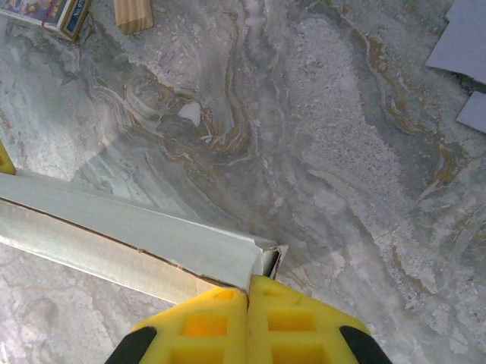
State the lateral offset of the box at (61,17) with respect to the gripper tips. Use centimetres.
Left 16.4 centimetres.
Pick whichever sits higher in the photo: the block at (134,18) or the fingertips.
The block at (134,18).
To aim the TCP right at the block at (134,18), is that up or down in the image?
Up.
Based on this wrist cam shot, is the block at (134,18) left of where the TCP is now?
Yes.
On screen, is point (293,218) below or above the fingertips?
Above.
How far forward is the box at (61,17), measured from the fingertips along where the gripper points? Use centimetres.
23.4 centimetres.
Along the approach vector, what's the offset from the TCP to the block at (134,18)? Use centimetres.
22.2 centimetres.
